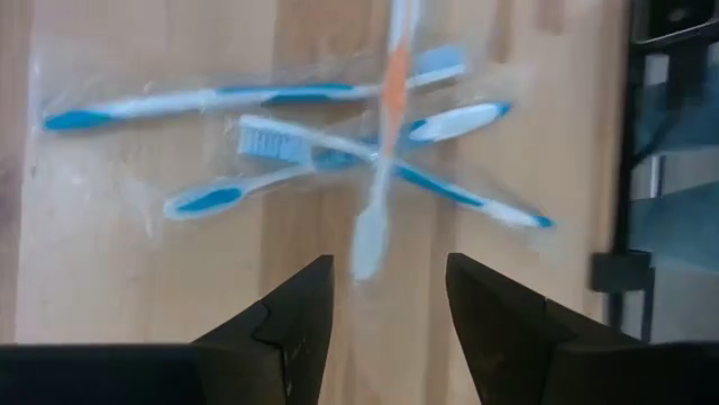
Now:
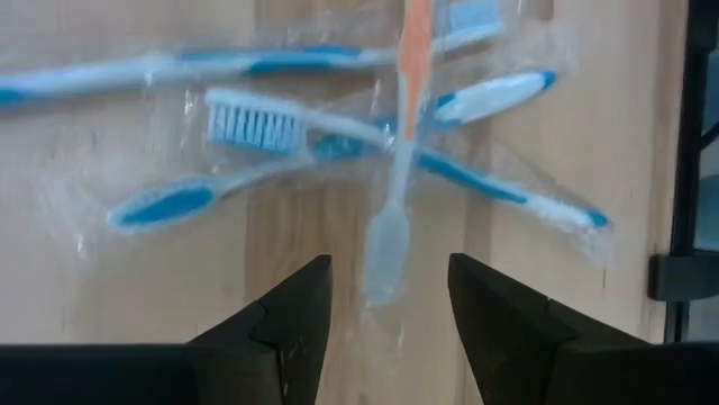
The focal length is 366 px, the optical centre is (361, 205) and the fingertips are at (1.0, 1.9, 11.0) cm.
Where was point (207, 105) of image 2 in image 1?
[239, 127]
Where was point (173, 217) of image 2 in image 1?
[212, 209]
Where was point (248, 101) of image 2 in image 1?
[269, 125]
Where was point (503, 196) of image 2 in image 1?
[465, 200]
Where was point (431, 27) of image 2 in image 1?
[409, 68]
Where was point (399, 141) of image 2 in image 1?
[380, 156]
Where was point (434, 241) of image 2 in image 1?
[408, 235]
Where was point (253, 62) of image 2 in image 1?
[272, 96]
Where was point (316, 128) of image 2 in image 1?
[318, 145]
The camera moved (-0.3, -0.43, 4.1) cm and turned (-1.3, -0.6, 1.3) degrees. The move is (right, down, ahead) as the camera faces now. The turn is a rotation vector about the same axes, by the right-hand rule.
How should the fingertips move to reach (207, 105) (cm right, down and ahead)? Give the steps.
Same point in image 1: (239, 127)
Lens distortion: small
Corrected for the turn = (239, 127) rotated by (1.3, 0.6, -1.3) degrees = (241, 121)
Disparity in x = 241 - 207 = 34 px
Pixels from centre = 241 - 361 = -120 px
Depth = (focal length * move right - pixels from centre * move ahead) / disparity = (366 * (-0.3) - (-120) * 4.1) / 34 = (-109.8 - (-492)) / 34 = 382.2 / 34 = 11.2 cm
Right of the camera = (x - centre x) * depth / focal length = (207 - 361) * 11.2 / 366 = -4.7 cm
Down from the camera = (y - centre y) * depth / focal length = (105 - 205) * 11.2 / 366 = -3.1 cm
From the fingertips = (right, down, depth) - fingertips = (-4.7, -3.1, 11.2) - (1.0, 1.9, 11.0) = (-5.7, -5.0, 0.2) cm
Would closing now pinch that exact spot? no
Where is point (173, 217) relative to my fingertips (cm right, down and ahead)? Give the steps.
Same point in image 1: (212, 209)
Lens distortion: small
Corrected for the turn = (212, 209) rotated by (1.3, 0.6, -1.3) degrees = (216, 204)
Disparity in x = 216 - 173 = 43 px
Pixels from centre = 216 - 361 = -145 px
Depth = (focal length * move right - pixels from centre * move ahead) / disparity = (366 * (-0.3) - (-145) * 4.1) / 43 = (-109.8 - (-594.5)) / 43 = 484.7 / 43 = 11.3 cm
Right of the camera = (x - centre x) * depth / focal length = (173 - 361) * 11.3 / 366 = -5.8 cm
Down from the camera = (y - centre y) * depth / focal length = (217 - 205) * 11.3 / 366 = 0.4 cm
From the fingertips = (right, down, depth) - fingertips = (-5.8, 0.4, 11.3) - (1.0, 1.9, 11.0) = (-6.8, -1.5, 0.3) cm
Would closing now pinch that exact spot? no
